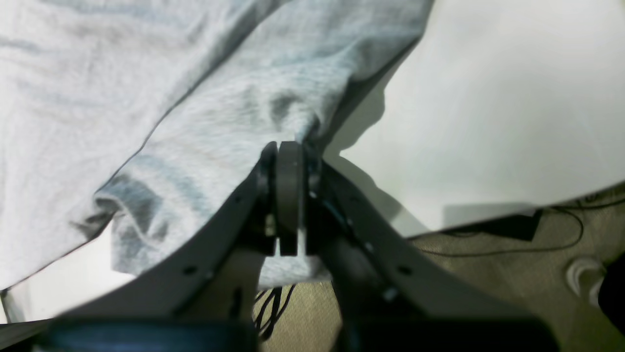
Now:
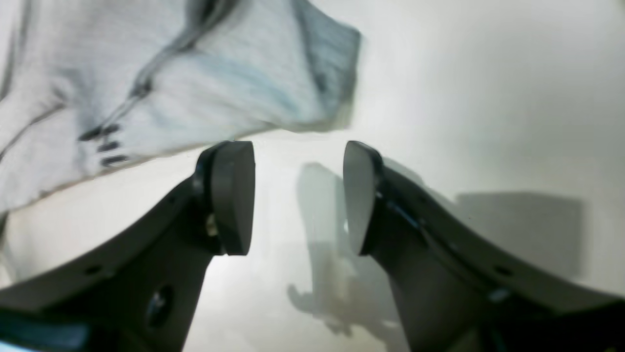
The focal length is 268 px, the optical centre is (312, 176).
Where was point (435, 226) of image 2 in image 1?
on the gripper
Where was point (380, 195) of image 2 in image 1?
on the gripper
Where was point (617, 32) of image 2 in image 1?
out of view
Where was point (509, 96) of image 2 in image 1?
out of view
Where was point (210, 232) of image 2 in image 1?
on the gripper
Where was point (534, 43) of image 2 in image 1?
out of view
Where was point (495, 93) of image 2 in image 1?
out of view
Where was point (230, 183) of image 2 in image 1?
on the gripper
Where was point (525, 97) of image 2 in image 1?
out of view
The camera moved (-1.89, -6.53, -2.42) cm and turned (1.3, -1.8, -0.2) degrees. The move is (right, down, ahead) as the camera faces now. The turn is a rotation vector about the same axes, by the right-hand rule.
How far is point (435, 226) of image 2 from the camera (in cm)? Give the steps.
Same point in image 1: it moves with the camera, so can't triangulate
Depth by eye ≈ 6.6 cm
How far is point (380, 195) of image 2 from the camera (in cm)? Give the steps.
Same point in image 1: it moves with the camera, so can't triangulate
Depth by eye ≈ 8.1 cm
